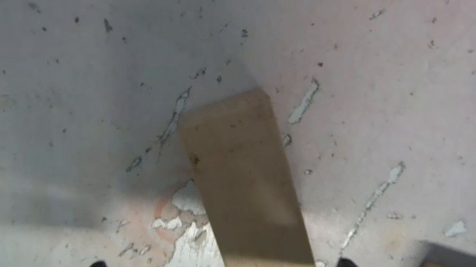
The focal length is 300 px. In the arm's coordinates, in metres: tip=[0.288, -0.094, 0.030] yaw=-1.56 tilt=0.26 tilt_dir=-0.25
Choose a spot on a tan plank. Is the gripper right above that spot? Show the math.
Tan plank: at (252, 216)
Going straight down, the gripper lands at: (220, 258)
Gap right in the picture ≈ 0.010 m
Gap up in the picture ≈ 0.015 m
Picture right, in the arm's axes = (cos(yaw), sin(yaw)) = (cos(-1.56), sin(-1.56)) = (0.011, -1.000)
Picture up, in the arm's axes = (-sin(yaw), cos(yaw)) = (1.000, 0.011)
Move = gap right · picture right + gap up · picture up = 0.010 · (0.011, -1.000) + 0.015 · (1.000, 0.011) = (0.015, -0.010) m
Target = tip + move = (0.288, -0.094) + (0.015, -0.010) = (0.303, -0.104) m
Distance to move = √(0.015² + (-0.010)²) = 0.018 m
Lined up (within 0.02 m)? 0.018 < 0.02, so yes
